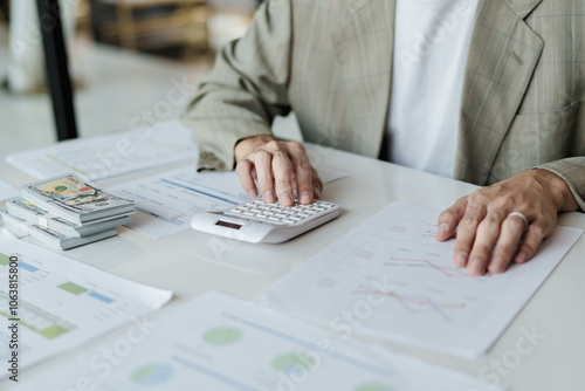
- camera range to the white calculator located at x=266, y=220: 1.032 m
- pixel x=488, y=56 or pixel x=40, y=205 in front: pixel x=40, y=205
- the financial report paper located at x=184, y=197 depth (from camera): 1.155 m
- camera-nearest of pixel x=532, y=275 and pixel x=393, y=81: pixel x=532, y=275
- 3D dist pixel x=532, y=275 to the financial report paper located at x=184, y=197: 0.437 m
